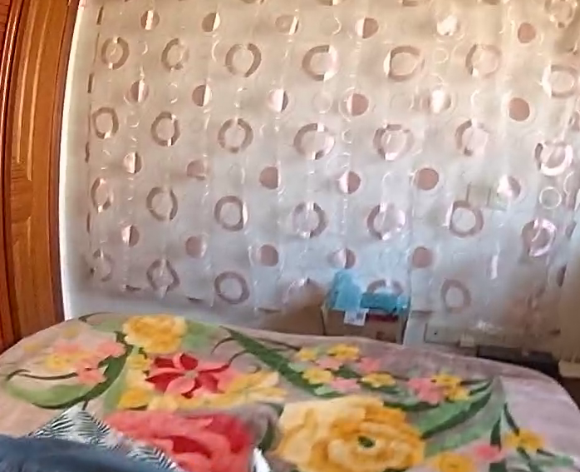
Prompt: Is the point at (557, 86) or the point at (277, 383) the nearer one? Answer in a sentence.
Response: Between the point at (557, 86) and the point at (277, 383), the one more in the foreground is the point at (277, 383).

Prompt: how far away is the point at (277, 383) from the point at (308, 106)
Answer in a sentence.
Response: The Euclidean distance from the point at (308, 106) to the point at (277, 383) measures 118cm.

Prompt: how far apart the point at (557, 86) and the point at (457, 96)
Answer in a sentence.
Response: The real-world distance between the point at (557, 86) and the point at (457, 96) is approximately 39cm.

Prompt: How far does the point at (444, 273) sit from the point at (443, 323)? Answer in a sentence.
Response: In the real scene, the point at (443, 323) and the point at (444, 273) are separated by 20cm, point to point.

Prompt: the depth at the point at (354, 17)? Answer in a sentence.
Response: The range from the camera to the point at (354, 17) is 192cm.

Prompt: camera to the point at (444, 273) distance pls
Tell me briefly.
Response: The depth of the point at (444, 273) is 197cm.

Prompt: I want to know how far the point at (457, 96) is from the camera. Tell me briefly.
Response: The depth of the point at (457, 96) is 188cm.

